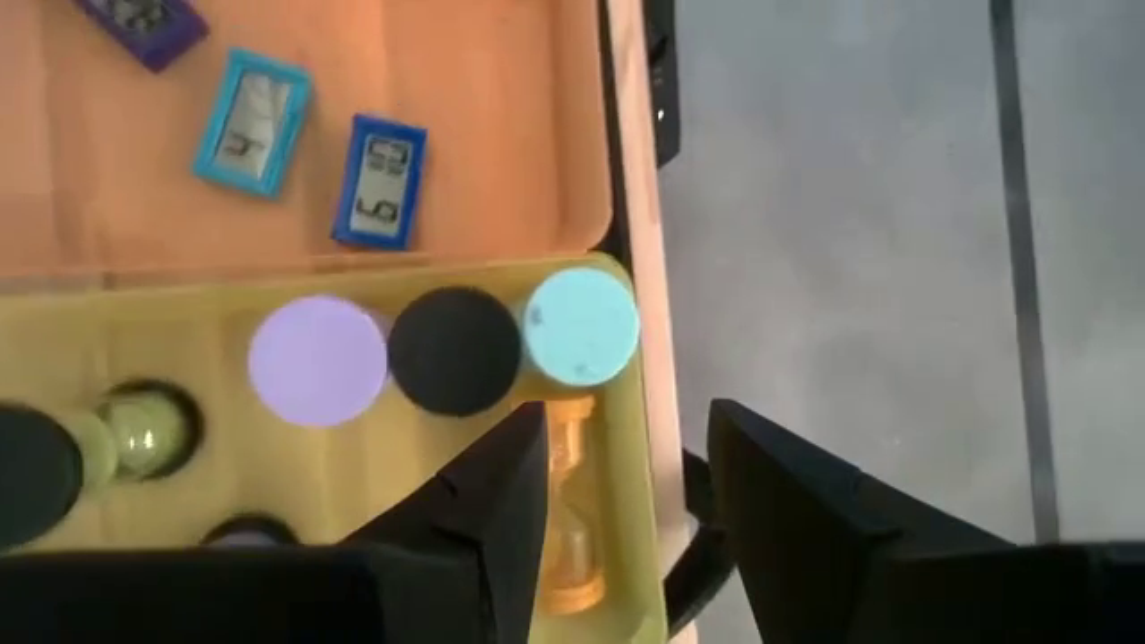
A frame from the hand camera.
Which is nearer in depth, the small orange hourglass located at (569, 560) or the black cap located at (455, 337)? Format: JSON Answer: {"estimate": "black cap"}
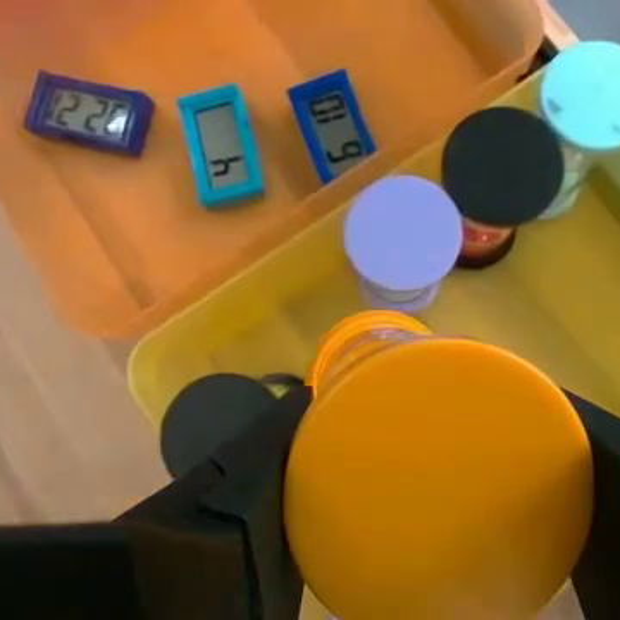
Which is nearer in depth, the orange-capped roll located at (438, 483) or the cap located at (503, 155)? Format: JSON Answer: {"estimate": "orange-capped roll"}
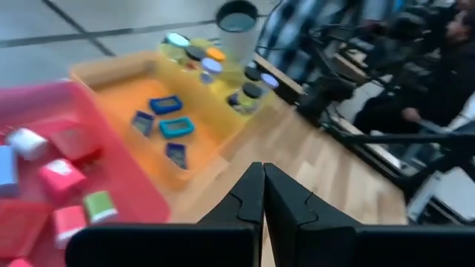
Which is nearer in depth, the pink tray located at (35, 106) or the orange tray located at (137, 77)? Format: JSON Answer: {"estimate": "pink tray"}
